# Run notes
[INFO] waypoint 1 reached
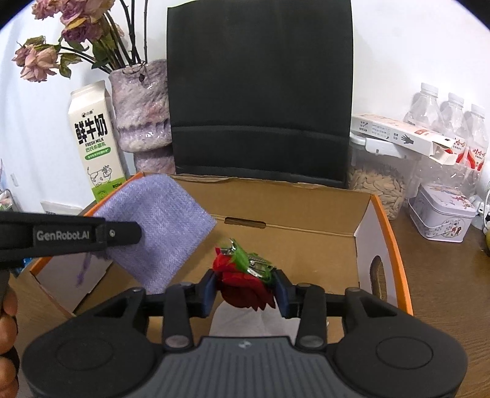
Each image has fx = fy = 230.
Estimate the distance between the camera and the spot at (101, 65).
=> approximately 25.2 cm
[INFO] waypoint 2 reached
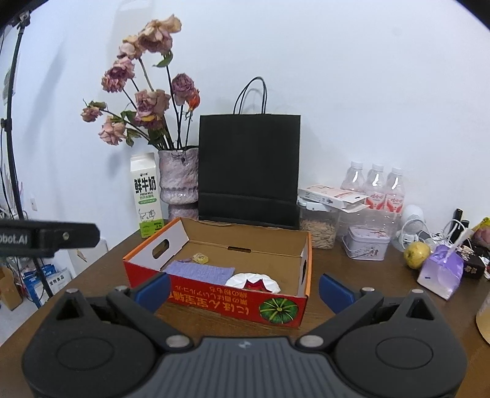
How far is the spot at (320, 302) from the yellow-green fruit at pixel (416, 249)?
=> approximately 29.2 cm
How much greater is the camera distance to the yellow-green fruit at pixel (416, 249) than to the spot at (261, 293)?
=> approximately 12.1 cm
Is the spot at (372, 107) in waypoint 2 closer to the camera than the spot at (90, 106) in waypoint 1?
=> no
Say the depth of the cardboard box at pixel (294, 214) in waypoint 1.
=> approximately 28.9 cm
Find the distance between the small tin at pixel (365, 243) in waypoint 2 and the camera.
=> approximately 49.6 cm
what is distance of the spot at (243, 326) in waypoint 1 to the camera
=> approximately 17.6 cm
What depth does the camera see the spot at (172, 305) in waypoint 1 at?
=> approximately 7.5 cm
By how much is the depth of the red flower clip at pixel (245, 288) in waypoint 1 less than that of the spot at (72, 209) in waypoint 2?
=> 79.4 cm
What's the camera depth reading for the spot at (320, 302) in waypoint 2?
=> approximately 38.5 cm
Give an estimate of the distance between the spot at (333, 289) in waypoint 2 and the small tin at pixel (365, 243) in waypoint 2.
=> approximately 45.9 cm
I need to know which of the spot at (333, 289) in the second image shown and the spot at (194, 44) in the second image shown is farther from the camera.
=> the spot at (194, 44) in the second image shown
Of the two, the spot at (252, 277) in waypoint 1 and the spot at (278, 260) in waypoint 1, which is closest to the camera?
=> the spot at (252, 277) in waypoint 1
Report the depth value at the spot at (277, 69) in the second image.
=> approximately 51.4 cm
